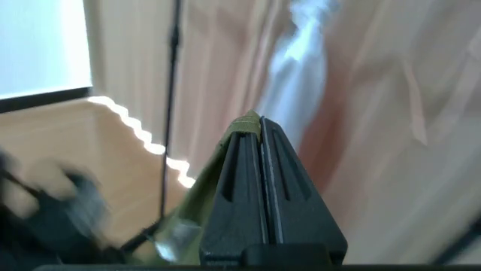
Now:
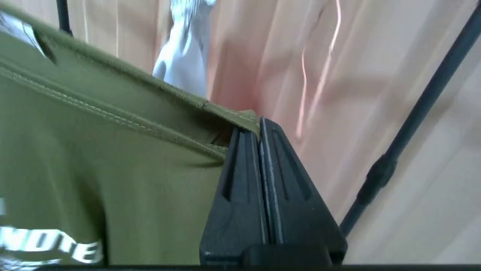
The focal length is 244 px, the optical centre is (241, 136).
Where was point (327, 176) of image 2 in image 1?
[413, 196]
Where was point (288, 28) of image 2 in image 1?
[389, 33]
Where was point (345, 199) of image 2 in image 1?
[433, 225]
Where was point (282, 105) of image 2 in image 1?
[370, 114]
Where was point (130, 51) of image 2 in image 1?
[221, 51]
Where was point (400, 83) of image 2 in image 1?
out of view
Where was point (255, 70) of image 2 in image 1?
[344, 75]
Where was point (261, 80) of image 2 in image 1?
[349, 86]
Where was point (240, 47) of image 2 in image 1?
[331, 51]
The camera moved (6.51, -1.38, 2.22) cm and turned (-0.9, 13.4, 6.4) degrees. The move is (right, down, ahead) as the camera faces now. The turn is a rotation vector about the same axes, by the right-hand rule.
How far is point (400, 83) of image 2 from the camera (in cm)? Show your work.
In image 1: out of view, so can't triangulate
Depth by eye ≈ 61.7 cm
